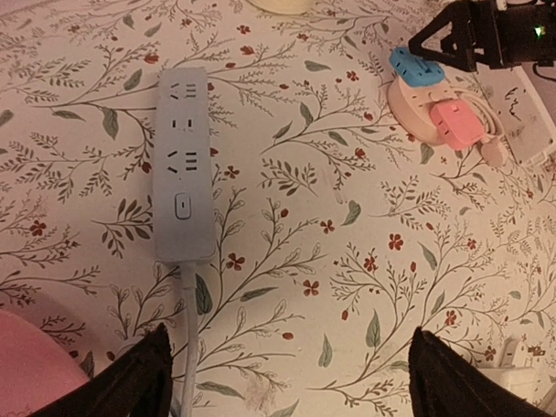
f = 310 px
Which side edge of the image is the socket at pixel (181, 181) close to, left or right?
a) left
b) right
Answer: a
If the camera were pointing due south, would the socket be east or west of the pale blue power strip?
a) east
b) west
Answer: a
On which side of the pale blue power strip, right or left as the camera sees it, should a brace go so it doesn't tip when the gripper pushes it sideways?
a) left
b) right
Answer: b
Which is safer from a crop that removes the bottom part of the photo, the socket or the pale blue power strip?
a) the pale blue power strip
b) the socket
Answer: a
If the pale blue power strip were picked up and set down right beside the socket, would it have moved mostly away from the camera or toward the camera?
a) toward the camera
b) away from the camera
Answer: a
Tearing strips off a print of this image starting at its top, which of the pale blue power strip or the socket is torn away first?
a) the socket
b) the pale blue power strip
Answer: b
